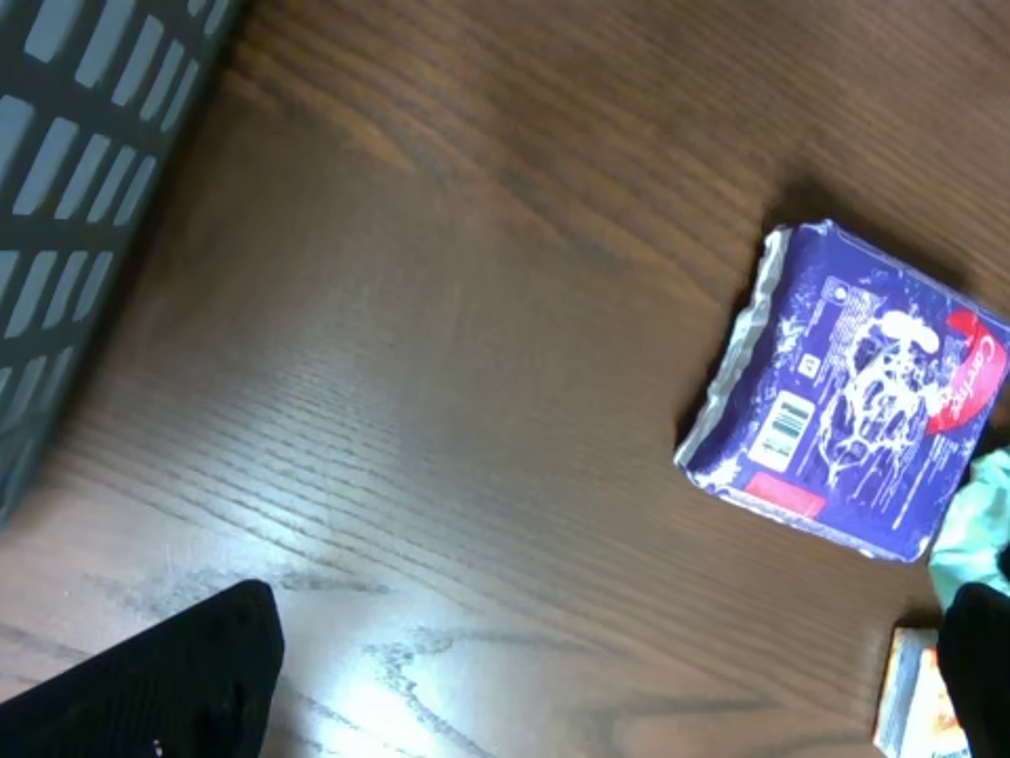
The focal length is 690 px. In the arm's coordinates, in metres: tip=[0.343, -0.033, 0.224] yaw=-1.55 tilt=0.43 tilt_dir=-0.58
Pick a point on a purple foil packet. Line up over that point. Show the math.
Purple foil packet: pixel (865, 365)
Where the gripper would land: (477, 401)
Offset right in the image ≈ 0.163 m
Offset up in the image ≈ 0.022 m
Image right, in the arm's axes = (cos(yaw), sin(yaw)) = (cos(-1.55), sin(-1.55)) = (0.021, -1.000)
Image up, in the arm's axes = (-sin(yaw), cos(yaw)) = (1.000, 0.021)
Move = offset right × image right + offset up × image up = 0.163 × (0.021, -1.000) + 0.022 × (1.000, 0.021) = (0.025, -0.163) m
New position = tip + move = (0.343, -0.033) + (0.025, -0.163) = (0.368, -0.196) m
Distance to move = √(0.025² + (-0.163)²) = 0.165 m
Lined up to begin with (within 0.02 m)? 0.165 ≥ 0.02, so no
